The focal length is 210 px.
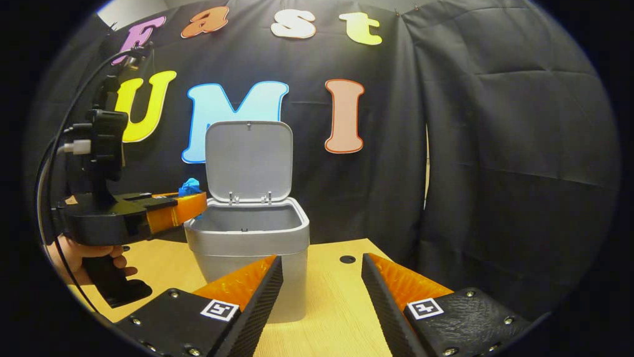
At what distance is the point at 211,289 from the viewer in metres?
0.09

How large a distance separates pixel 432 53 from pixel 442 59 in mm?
63

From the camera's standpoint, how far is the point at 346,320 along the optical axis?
0.34 metres

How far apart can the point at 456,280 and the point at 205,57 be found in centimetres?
135.2

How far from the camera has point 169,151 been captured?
539 millimetres

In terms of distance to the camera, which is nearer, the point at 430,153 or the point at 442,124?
the point at 442,124

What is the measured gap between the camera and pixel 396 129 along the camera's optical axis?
2.326 ft

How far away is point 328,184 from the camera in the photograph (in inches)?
28.02

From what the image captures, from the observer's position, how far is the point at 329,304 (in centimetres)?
39.9

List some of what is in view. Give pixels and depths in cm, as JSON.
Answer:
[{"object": "bin", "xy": [249, 235], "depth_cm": 25.4}]

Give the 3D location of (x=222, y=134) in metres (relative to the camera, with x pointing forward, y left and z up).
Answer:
(0.371, 0.197, 0.100)

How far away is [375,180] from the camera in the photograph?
0.77 metres

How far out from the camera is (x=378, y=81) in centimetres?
66.9

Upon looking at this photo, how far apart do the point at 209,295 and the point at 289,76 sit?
2.255 ft

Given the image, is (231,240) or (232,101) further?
(232,101)

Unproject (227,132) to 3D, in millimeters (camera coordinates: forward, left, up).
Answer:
(373, 185, 106)

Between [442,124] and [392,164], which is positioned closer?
[442,124]

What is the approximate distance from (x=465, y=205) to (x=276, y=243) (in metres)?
0.64
